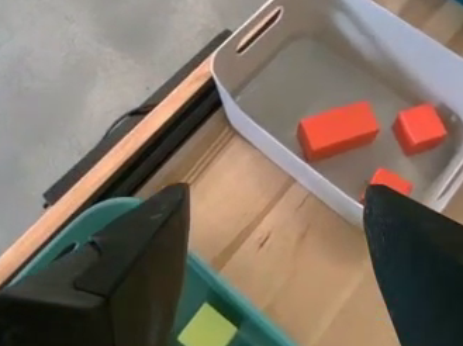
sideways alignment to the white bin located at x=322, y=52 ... right: 0.063 m
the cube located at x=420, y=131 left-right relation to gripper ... right
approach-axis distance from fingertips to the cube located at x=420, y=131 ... 0.247 m
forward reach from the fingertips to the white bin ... 0.333 m
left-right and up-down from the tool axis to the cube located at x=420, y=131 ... right: 0.131 m; down: 0.072 m
